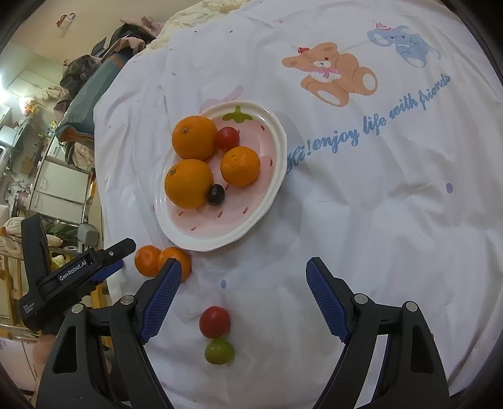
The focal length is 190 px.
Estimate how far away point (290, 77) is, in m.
0.21
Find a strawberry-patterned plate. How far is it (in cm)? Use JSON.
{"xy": [267, 132], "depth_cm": 20.7}
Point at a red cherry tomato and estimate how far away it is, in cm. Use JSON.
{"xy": [214, 320], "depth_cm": 17.4}
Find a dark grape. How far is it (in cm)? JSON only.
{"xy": [216, 195], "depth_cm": 21.8}
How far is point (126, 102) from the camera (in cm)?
41.0
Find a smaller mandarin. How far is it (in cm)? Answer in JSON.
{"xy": [240, 165], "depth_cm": 19.4}
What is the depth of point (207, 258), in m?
0.22
